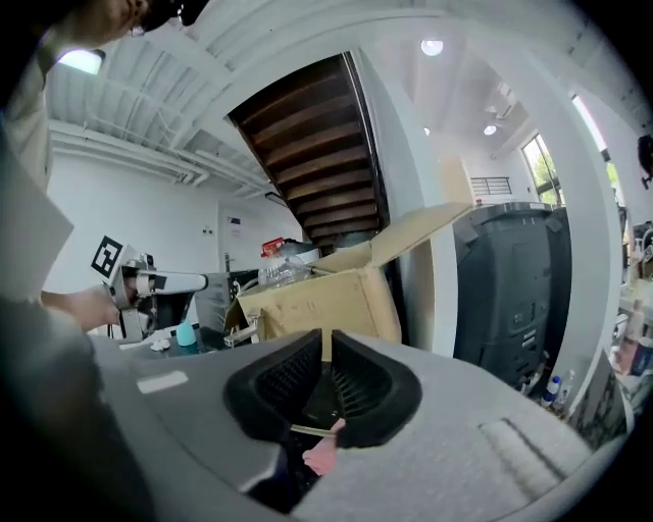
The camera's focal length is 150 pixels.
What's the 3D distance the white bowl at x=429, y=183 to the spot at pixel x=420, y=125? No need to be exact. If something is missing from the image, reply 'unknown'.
unknown
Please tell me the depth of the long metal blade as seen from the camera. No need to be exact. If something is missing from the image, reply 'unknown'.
unknown
